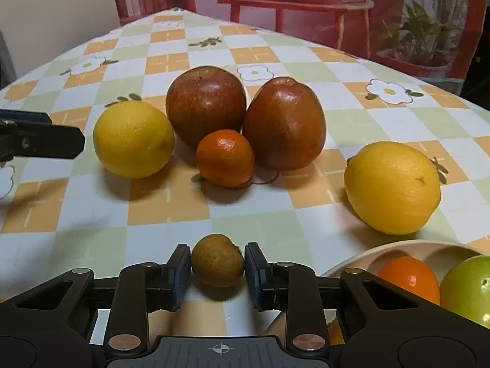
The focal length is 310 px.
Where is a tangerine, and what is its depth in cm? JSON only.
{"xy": [226, 159], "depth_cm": 19.8}
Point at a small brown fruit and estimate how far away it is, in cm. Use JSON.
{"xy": [217, 262], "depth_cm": 13.4}
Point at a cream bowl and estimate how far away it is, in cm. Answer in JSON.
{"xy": [425, 248], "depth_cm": 14.1}
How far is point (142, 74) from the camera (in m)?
0.359
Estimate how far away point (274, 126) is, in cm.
19.9
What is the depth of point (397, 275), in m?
0.126
